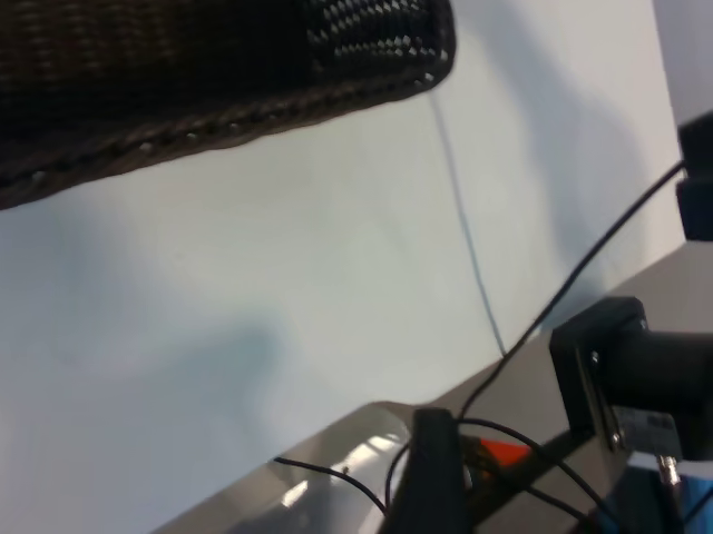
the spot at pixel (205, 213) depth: 28.9 centimetres
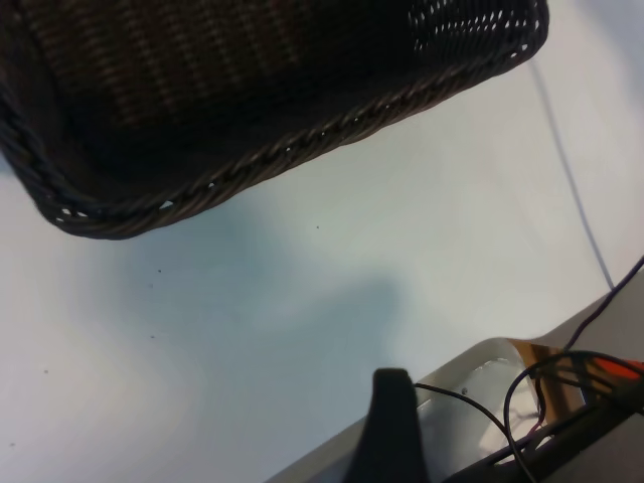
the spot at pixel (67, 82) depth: 25.3 centimetres
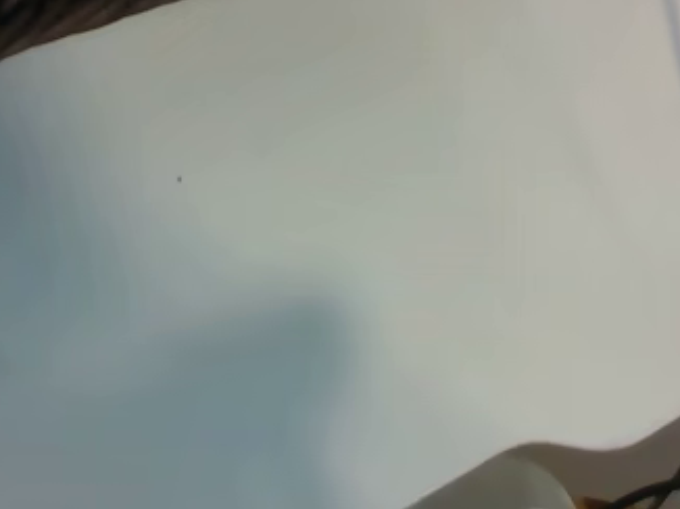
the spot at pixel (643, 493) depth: 37.9 centimetres
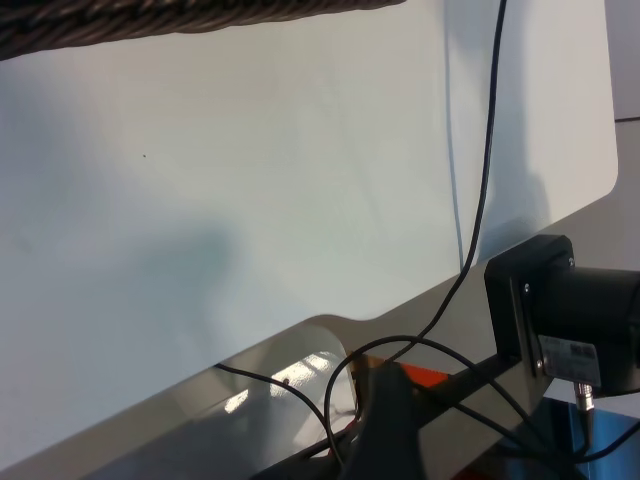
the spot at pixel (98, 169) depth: 24.1 centimetres
